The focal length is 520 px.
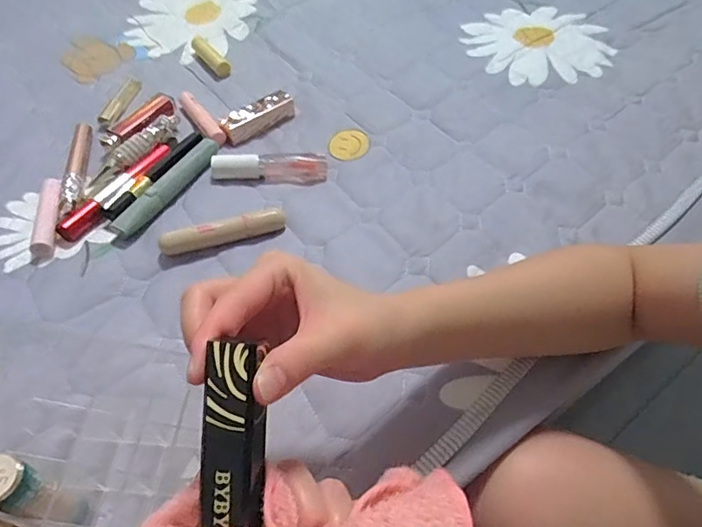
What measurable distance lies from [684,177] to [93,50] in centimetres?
65.3

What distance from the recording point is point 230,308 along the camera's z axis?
216 mm

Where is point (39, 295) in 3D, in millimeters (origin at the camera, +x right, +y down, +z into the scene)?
(-239, 24, 396)

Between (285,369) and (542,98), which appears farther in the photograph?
(542,98)

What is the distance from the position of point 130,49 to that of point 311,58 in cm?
21.8

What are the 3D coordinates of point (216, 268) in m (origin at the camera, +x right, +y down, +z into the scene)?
(-0.110, 0.004, 0.422)

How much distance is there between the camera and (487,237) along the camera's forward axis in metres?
0.438

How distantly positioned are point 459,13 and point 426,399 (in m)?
0.539

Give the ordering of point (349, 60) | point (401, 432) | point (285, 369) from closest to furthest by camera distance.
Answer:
1. point (285, 369)
2. point (401, 432)
3. point (349, 60)

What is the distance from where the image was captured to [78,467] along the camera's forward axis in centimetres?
31.9

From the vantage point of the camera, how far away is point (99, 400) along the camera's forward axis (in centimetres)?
34.6

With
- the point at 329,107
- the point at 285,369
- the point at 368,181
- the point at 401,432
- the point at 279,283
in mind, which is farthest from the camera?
the point at 329,107

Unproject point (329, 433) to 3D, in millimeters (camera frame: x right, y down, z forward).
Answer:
(-14, 112, 340)

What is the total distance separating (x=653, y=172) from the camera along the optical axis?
1.613 ft

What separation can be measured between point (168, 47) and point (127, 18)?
0.302 feet

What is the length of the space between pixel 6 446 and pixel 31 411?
2.4 cm

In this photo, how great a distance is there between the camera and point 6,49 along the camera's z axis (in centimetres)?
60.7

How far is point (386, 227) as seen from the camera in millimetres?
444

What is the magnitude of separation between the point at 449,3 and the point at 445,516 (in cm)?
67.3

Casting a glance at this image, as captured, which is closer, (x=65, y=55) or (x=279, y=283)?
(x=279, y=283)

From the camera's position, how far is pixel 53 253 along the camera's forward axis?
1.382 ft

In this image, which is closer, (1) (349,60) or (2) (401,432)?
(2) (401,432)

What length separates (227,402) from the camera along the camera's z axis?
0.192 m
